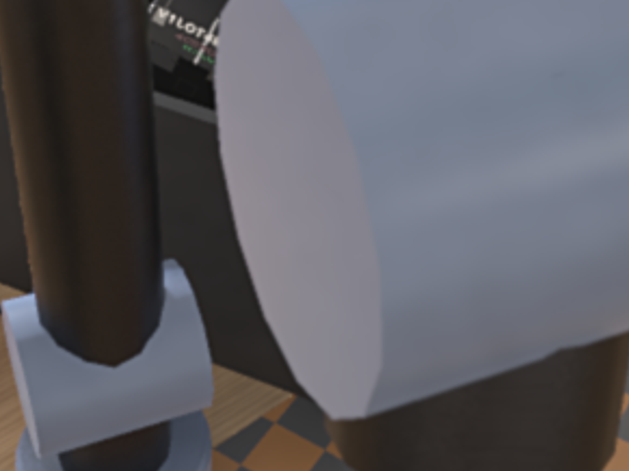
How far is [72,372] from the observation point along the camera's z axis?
2.168ft

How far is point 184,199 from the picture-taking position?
2.507 ft

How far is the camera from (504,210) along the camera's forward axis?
211 millimetres

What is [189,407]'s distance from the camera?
0.70 meters

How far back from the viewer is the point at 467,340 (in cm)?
22.0

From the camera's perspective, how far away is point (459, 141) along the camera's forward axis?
20.7 cm

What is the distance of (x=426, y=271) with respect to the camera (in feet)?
0.68

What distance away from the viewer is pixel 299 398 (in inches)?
33.29

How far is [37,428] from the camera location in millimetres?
662
